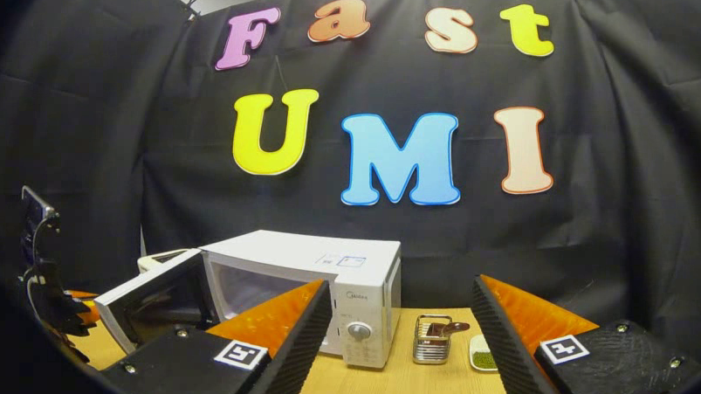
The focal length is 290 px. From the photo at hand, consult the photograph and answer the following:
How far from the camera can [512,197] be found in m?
0.70

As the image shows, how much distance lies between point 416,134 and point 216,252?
63.2 centimetres

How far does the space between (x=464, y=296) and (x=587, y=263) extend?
16.00 inches

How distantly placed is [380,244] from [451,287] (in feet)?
0.92

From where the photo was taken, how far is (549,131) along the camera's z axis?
2.190 feet

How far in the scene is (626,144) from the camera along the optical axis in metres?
0.52

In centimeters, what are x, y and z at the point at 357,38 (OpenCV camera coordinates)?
(0.2, -61.8, 82.2)

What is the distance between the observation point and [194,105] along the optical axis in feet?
3.13

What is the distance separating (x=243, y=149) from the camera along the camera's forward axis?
89.4 cm

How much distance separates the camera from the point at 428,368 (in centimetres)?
43.3

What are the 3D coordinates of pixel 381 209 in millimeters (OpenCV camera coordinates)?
(89, 40, 795)

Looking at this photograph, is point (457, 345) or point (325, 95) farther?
point (325, 95)

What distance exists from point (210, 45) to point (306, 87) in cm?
61.3

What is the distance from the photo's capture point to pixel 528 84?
68.5 centimetres

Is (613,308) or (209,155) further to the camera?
(209,155)

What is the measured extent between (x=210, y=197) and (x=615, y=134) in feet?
4.56

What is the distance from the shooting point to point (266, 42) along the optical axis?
2.962 ft

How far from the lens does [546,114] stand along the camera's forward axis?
670mm

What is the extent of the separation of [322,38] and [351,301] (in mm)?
935

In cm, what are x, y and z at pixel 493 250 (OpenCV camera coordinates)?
(40.0, 18.5, 71.1)

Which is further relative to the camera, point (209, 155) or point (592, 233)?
point (209, 155)
